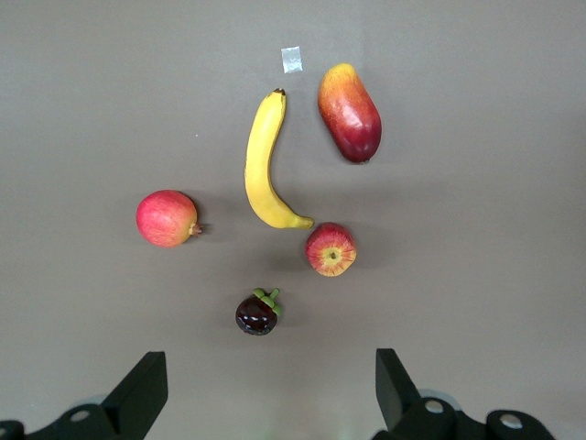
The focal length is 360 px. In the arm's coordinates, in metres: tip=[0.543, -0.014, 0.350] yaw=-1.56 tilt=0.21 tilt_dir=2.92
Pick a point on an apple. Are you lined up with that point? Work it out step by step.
Apple: at (330, 249)
Where the gripper would land: (300, 195)
Error right in the image ≈ 0.040 m
Error up in the image ≈ -0.058 m
Image right, in the arm's axes = (cos(yaw), sin(yaw)) = (cos(-1.56), sin(-1.56)) = (0.011, -1.000)
Image up, in the arm's axes = (-sin(yaw), cos(yaw)) = (1.000, 0.011)
Move = error right * image right + error up * image up = 0.040 * (0.011, -1.000) + (-0.058) * (1.000, 0.011) = (-0.058, -0.041) m
New position = tip + move = (0.543, -0.014) + (-0.058, -0.041) = (0.485, -0.055) m
Length of the move = sqrt((-0.058)^2 + (-0.041)^2) = 0.071 m
Lined up (within 0.02 m)? 0.071 >= 0.02, so no
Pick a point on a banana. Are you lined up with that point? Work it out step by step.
Banana: at (260, 161)
Where the gripper would land: (300, 195)
Error right in the image ≈ -0.049 m
Error up in the image ≈ 0.053 m
Image right, in the arm's axes = (cos(yaw), sin(yaw)) = (cos(-1.56), sin(-1.56)) = (0.011, -1.000)
Image up, in the arm's axes = (-sin(yaw), cos(yaw)) = (1.000, 0.011)
Move = error right * image right + error up * image up = -0.049 * (0.011, -1.000) + 0.053 * (1.000, 0.011) = (0.052, 0.050) m
New position = tip + move = (0.543, -0.014) + (0.052, 0.050) = (0.595, 0.036) m
Length of the move = sqrt(0.052^2 + 0.050^2) = 0.072 m
Lined up (within 0.02 m)? 0.072 >= 0.02, so no
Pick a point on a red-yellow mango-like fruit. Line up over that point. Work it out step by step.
Red-yellow mango-like fruit: at (350, 112)
Where the gripper would land: (300, 195)
Error right in the image ≈ 0.062 m
Error up in the image ≈ 0.111 m
Image right, in the arm's axes = (cos(yaw), sin(yaw)) = (cos(-1.56), sin(-1.56)) = (0.011, -1.000)
Image up, in the arm's axes = (-sin(yaw), cos(yaw)) = (1.000, 0.011)
Move = error right * image right + error up * image up = 0.062 * (0.011, -1.000) + 0.111 * (1.000, 0.011) = (0.112, -0.061) m
New position = tip + move = (0.543, -0.014) + (0.112, -0.061) = (0.655, -0.075) m
Length of the move = sqrt(0.112^2 + (-0.061)^2) = 0.128 m
Lined up before moving (within 0.02 m)? 0.128 >= 0.02, so no
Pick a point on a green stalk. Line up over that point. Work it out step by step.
Green stalk: at (265, 299)
Where the gripper would land: (300, 195)
Error right in the image ≈ -0.052 m
Error up in the image ≈ -0.147 m
Image right, in the arm's axes = (cos(yaw), sin(yaw)) = (cos(-1.56), sin(-1.56)) = (0.011, -1.000)
Image up, in the arm's axes = (-sin(yaw), cos(yaw)) = (1.000, 0.011)
Move = error right * image right + error up * image up = -0.052 * (0.011, -1.000) + (-0.147) * (1.000, 0.011) = (-0.148, 0.050) m
New position = tip + move = (0.543, -0.014) + (-0.148, 0.050) = (0.395, 0.036) m
Length of the move = sqrt((-0.148)^2 + 0.050^2) = 0.156 m
Lined up before moving (within 0.02 m)? 0.156 >= 0.02, so no
